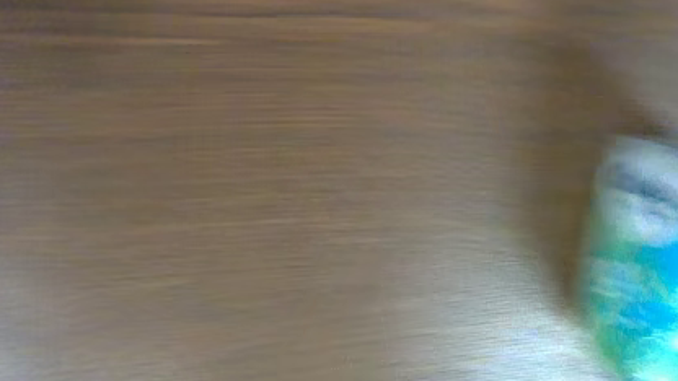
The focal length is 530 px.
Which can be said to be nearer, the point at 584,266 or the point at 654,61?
the point at 654,61

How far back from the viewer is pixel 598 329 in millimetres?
161

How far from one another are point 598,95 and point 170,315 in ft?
0.498

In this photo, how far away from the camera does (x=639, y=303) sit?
5.48 inches

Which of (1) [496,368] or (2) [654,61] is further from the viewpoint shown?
(1) [496,368]

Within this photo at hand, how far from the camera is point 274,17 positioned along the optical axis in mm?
145

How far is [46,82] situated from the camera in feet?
0.477

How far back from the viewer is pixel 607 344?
0.156m

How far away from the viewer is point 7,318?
16.6 centimetres

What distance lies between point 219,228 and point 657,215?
12.4 centimetres

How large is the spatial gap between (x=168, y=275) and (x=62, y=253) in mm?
30

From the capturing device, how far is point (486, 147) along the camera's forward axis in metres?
0.163

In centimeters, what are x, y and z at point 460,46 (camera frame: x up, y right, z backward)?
(4.1, 3.5, -15.2)

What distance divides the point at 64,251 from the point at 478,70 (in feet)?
0.434

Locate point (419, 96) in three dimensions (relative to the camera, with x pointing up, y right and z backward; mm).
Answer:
(27, 24, -156)

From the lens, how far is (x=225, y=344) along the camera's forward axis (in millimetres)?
177

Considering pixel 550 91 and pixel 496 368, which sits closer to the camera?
pixel 550 91

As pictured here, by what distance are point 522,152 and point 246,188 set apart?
0.282 ft

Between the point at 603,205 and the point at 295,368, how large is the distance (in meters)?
0.120

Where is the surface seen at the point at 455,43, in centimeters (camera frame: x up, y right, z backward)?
(4.2, 3.3, -15.2)

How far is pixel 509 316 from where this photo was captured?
0.185m
